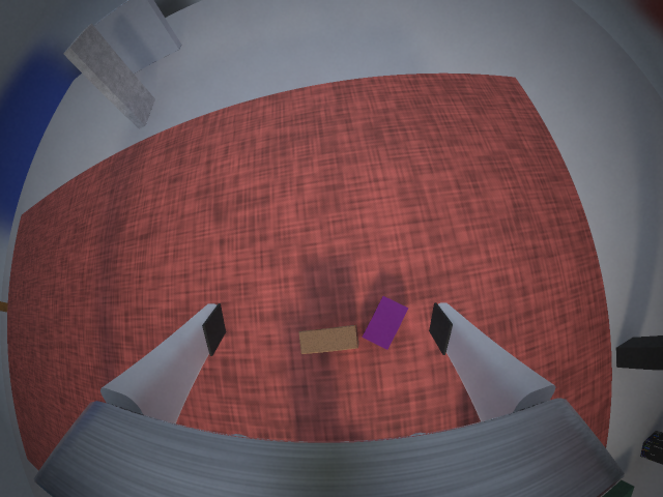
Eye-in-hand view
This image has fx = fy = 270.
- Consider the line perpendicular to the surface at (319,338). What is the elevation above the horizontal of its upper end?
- 90 deg
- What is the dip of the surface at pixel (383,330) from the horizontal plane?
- 0 deg
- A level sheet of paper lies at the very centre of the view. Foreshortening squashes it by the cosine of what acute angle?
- 17 deg
